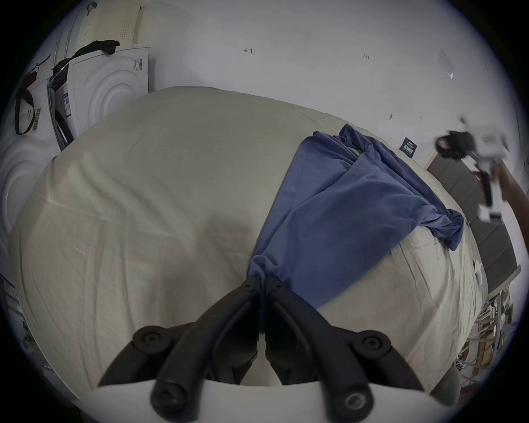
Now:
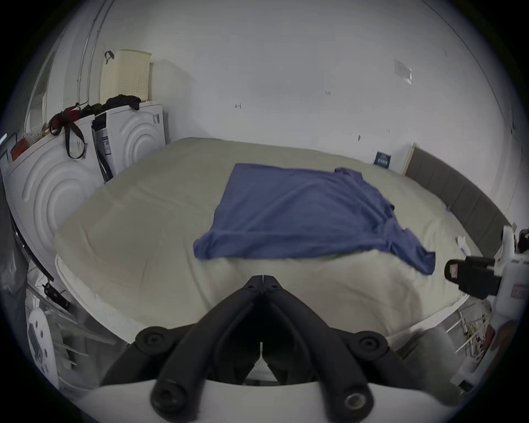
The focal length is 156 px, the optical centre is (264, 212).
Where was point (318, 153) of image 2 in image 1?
[346, 123]
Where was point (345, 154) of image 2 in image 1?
[371, 131]
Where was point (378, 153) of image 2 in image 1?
[406, 139]
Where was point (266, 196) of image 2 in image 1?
[313, 190]
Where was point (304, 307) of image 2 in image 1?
on the gripper
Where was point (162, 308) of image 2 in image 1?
out of view
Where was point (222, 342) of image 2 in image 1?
on the gripper
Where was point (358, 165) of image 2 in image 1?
[390, 149]
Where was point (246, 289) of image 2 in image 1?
on the gripper
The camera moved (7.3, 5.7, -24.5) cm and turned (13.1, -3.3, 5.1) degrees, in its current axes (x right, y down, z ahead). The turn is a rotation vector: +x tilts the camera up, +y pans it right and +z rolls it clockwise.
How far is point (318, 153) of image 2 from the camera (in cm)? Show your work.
Match in image 1: (346, 123)
Lens distortion: too large to triangulate
Depth by eye ~ 100.8 cm
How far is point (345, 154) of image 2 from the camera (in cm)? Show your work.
Match in image 1: (371, 131)
Lens distortion: too large to triangulate
Depth by eye ~ 113.6 cm
